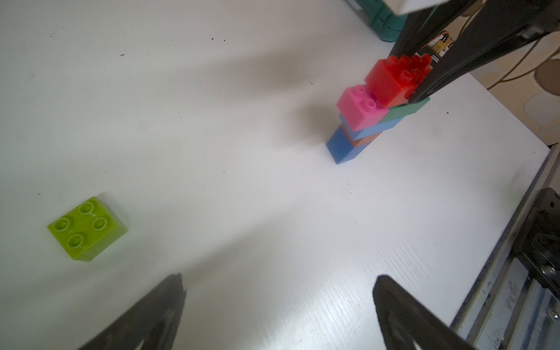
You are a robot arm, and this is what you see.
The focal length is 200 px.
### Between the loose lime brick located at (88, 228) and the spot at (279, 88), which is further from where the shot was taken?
The spot at (279, 88).

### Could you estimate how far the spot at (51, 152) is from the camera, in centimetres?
17.4 cm.

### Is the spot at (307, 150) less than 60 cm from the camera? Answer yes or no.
Yes.

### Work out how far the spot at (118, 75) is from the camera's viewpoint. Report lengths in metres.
0.223 m.

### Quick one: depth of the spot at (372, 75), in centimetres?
17.0 cm.

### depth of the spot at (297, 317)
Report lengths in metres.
0.169 m.

